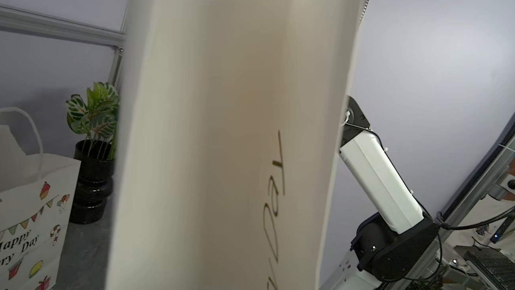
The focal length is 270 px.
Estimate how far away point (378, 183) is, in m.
0.39
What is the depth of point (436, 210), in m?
0.73
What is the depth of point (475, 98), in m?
0.66
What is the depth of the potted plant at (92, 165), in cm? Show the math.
True size ≈ 31.3 cm
Endpoints: (92, 86), (92, 222)
Size in pixels = 222 - 86 = 136 px
Distance = focal length × true size / size in pixels = 270 × 31.3 / 136 = 62.1 cm
